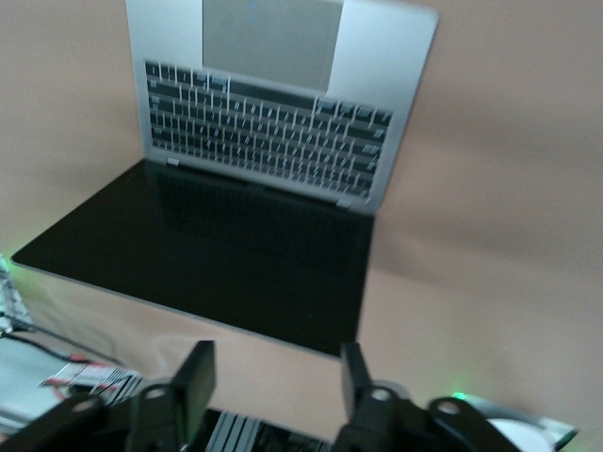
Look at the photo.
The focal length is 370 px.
how far is the hand from the laptop at pixel (275,103) at the finger tips
A rough figure will do.
Something like 0.30 m.
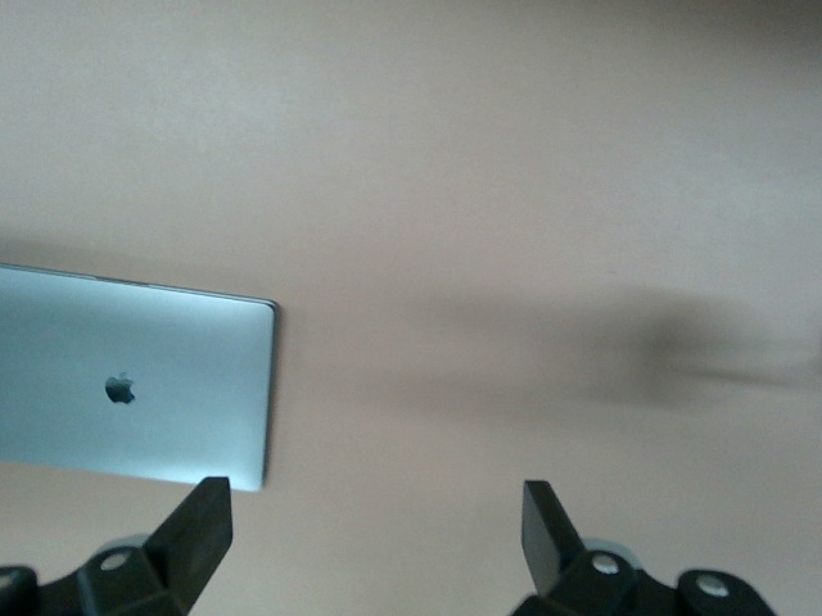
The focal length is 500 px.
how far is the hand from the laptop at the finger tips
A rough figure will do.
Something like 0.44 m.
